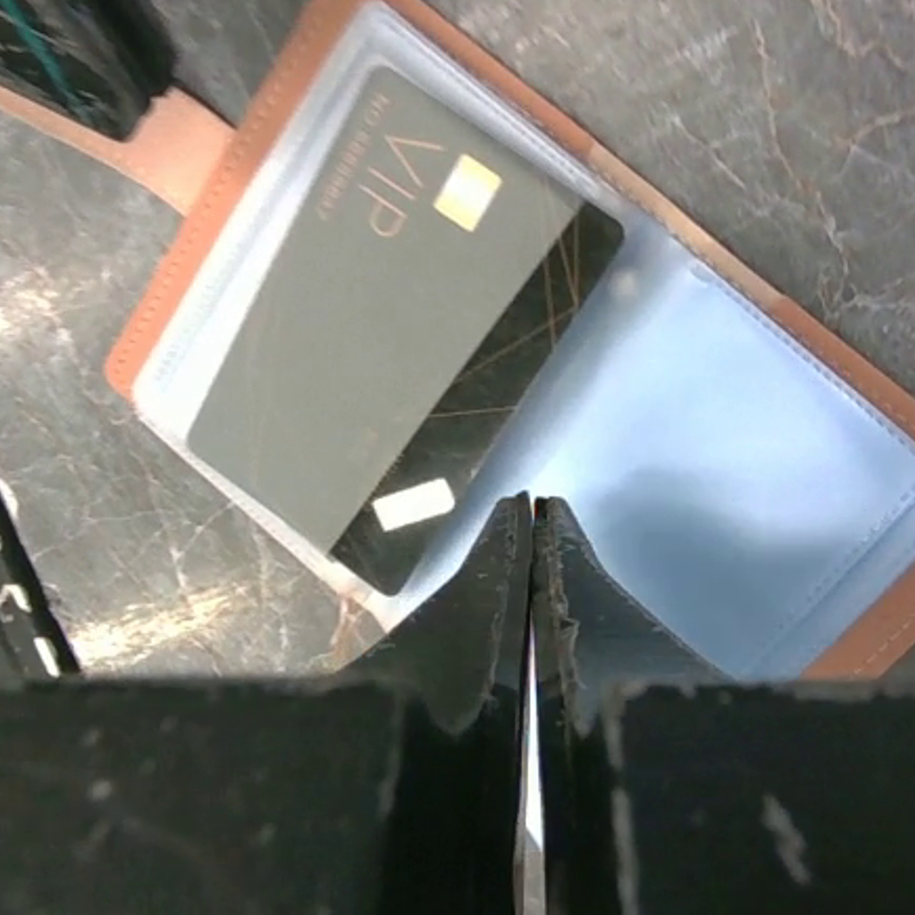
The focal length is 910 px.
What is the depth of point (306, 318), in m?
0.171
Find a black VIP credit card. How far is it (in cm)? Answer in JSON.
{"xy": [444, 253], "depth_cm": 16.2}
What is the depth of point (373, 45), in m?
0.157
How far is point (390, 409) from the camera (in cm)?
17.1
